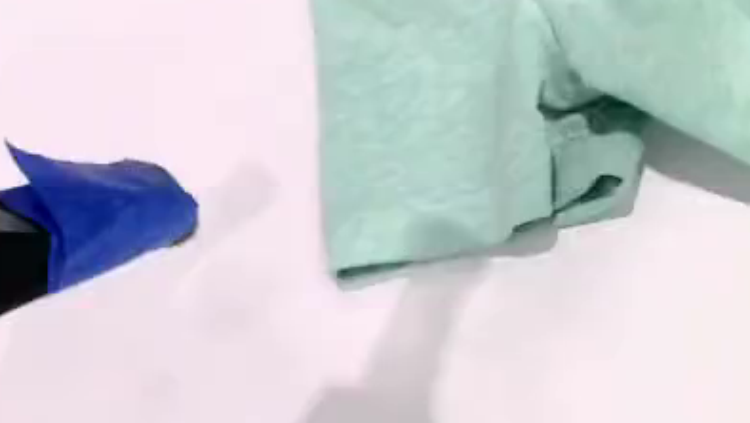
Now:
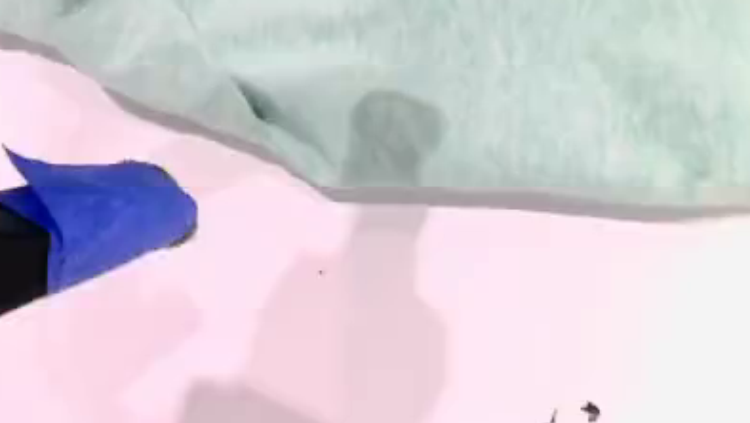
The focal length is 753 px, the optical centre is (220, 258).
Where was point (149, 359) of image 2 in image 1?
out of view
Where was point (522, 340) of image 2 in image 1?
out of view
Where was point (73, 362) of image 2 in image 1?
out of view
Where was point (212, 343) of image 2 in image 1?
out of view
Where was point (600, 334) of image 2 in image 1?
out of view
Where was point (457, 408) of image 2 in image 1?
out of view
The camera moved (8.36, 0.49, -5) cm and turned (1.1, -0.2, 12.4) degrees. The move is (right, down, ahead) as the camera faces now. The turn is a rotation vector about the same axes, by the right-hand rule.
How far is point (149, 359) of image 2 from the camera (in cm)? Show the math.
Same point in image 1: out of view, so can't triangulate
Depth ≈ 17.2 cm
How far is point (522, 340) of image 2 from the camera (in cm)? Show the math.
Same point in image 1: out of view, so can't triangulate
Depth ≈ 12.2 cm
